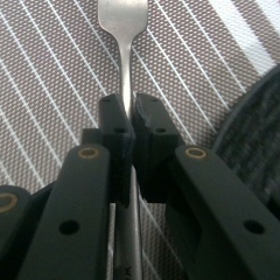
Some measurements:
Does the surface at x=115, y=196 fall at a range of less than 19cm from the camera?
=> Yes.
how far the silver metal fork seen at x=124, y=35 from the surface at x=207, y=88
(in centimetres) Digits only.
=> 5.1
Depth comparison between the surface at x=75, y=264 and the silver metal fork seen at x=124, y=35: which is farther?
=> silver metal fork seen at x=124, y=35
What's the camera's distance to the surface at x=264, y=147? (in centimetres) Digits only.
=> 12.0
